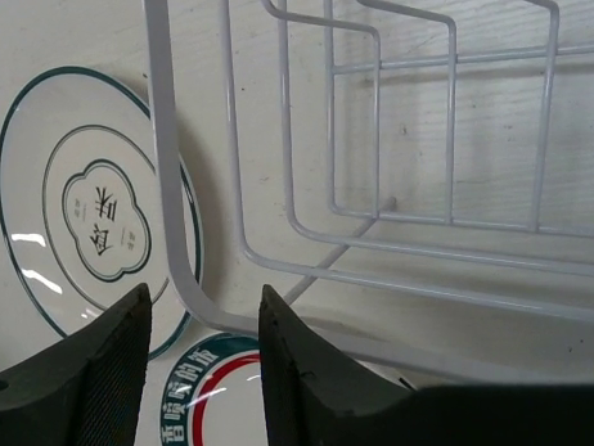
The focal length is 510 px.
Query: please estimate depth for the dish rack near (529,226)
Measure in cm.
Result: 20.3 cm
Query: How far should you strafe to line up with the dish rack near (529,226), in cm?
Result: right by 13.0 cm
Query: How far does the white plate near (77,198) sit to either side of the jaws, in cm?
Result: left by 10.2 cm
